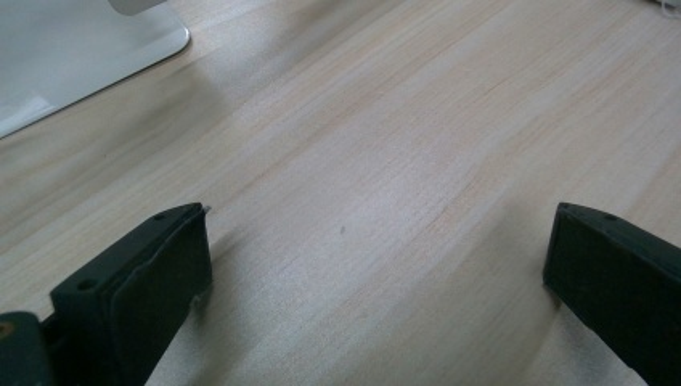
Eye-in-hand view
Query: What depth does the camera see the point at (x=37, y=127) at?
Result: 0.122 m
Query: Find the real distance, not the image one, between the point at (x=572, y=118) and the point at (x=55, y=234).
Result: 0.176 m
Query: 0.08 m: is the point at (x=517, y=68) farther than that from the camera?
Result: Yes
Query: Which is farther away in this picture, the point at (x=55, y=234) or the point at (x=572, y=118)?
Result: The point at (x=572, y=118)
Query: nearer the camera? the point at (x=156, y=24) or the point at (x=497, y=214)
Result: The point at (x=497, y=214)
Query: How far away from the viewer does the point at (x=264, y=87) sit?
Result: 0.131 m
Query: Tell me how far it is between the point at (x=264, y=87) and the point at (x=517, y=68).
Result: 0.099 m
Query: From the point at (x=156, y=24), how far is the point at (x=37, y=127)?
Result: 0.060 m
